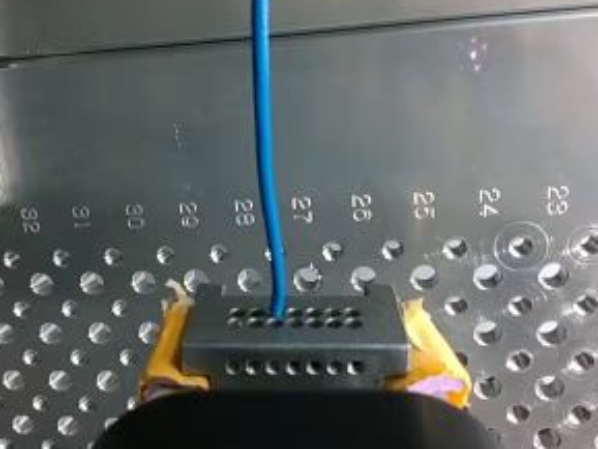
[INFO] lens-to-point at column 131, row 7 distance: 20.0 cm.
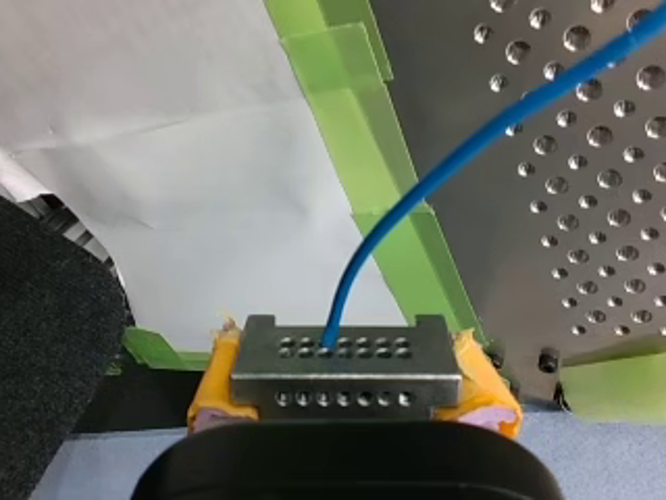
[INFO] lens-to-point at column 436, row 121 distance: 26.1 cm.
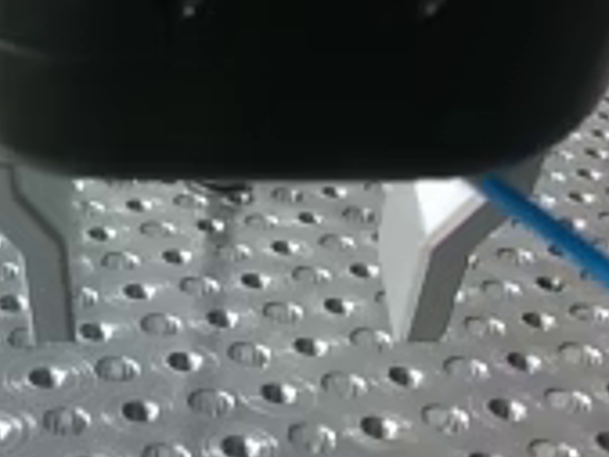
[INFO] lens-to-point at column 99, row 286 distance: 23.8 cm.
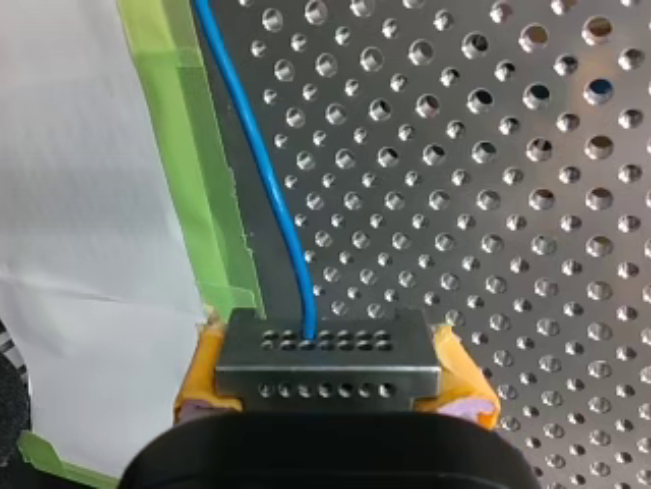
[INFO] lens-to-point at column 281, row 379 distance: 11.0 cm.
